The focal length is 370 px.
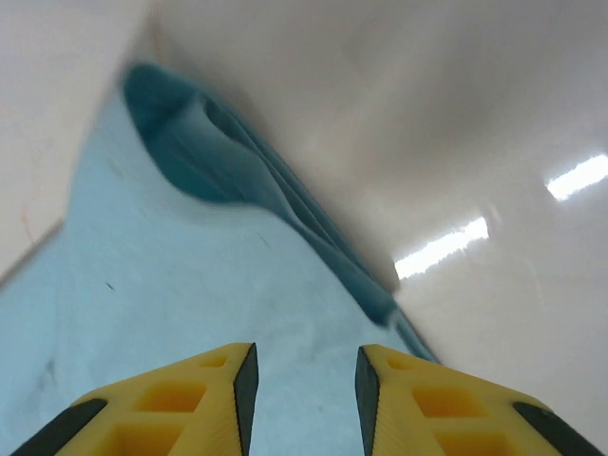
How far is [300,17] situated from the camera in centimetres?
11.0

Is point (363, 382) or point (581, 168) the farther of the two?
point (581, 168)

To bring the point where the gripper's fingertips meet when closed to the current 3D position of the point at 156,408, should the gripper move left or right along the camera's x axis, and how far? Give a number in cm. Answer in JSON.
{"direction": "left", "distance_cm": 2.8}

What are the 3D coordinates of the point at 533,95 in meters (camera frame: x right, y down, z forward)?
(0.065, -0.037, 0.104)

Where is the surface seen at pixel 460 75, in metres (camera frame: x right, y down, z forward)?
(0.045, -0.044, 0.106)

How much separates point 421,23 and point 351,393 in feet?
0.500

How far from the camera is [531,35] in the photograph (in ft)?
0.321

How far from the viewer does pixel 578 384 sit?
142mm

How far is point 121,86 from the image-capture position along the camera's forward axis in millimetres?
131

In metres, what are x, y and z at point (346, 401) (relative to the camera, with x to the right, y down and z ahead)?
(0.021, 0.083, 0.177)

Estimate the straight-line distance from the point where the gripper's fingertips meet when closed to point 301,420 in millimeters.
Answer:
119

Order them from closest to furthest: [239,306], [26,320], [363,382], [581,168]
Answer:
[363,382] < [581,168] < [239,306] < [26,320]

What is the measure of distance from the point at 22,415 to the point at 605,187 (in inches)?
13.46

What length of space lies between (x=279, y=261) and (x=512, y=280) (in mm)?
84

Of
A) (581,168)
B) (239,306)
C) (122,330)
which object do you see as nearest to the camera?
(581,168)

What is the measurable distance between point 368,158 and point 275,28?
0.049 m

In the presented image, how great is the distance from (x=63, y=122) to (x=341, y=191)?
0.376ft

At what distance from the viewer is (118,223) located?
6.11 inches

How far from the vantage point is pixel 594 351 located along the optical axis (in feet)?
0.440

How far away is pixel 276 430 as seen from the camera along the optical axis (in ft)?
0.665

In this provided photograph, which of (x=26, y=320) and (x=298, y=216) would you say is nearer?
(x=298, y=216)

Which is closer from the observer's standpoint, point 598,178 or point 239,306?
point 598,178

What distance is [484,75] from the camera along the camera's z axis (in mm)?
105

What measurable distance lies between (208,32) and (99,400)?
10.7 centimetres

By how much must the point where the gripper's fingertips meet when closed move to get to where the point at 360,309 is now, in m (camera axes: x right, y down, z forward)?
(0.022, -0.002, 0.053)

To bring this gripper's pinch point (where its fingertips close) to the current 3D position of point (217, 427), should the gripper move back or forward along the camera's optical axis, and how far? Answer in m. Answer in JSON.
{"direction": "back", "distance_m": 0.036}

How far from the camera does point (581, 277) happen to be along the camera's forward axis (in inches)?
4.86
